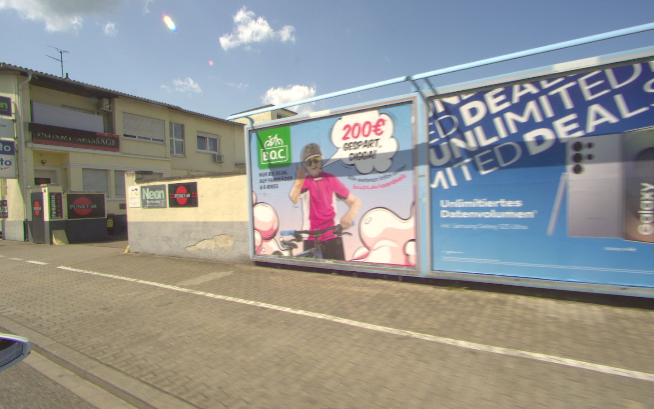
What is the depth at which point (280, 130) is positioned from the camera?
6.76 metres

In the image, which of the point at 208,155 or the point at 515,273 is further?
the point at 208,155

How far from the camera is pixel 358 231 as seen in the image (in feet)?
19.6

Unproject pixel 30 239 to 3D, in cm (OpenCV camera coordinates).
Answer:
(-1267, 119, 1427)

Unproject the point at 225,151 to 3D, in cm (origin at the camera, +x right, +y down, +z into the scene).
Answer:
(-775, -436, 2540)

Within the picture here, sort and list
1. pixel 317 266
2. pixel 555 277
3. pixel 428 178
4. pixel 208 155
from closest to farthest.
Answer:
pixel 555 277
pixel 428 178
pixel 317 266
pixel 208 155

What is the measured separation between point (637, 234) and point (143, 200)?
1056cm

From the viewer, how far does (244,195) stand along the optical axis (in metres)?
7.51

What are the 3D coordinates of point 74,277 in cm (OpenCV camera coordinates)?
(-523, 133, 692)

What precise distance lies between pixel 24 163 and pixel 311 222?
15.5 meters

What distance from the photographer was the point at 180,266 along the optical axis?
7.57 m

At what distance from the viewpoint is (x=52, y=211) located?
1319 cm

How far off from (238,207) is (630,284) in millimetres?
6801

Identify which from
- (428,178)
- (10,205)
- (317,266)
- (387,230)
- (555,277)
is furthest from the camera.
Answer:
(10,205)

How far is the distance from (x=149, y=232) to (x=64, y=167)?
11.1 meters

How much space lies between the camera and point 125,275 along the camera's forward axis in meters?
6.98

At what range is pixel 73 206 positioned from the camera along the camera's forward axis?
1387 cm

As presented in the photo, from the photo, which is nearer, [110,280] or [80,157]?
[110,280]

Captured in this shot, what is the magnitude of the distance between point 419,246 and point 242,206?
409 centimetres

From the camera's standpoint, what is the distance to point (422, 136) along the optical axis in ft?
17.1

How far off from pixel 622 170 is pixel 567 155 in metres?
0.59

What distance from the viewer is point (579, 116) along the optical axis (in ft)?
13.9

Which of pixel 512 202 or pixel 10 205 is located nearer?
pixel 512 202
